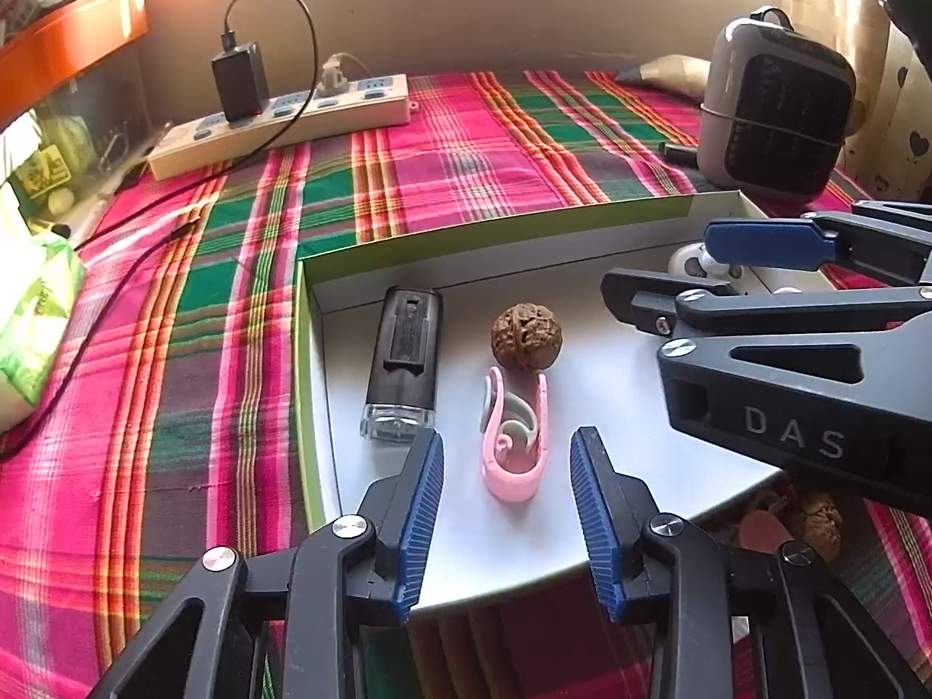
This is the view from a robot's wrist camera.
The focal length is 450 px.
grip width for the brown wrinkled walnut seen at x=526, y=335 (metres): 0.027
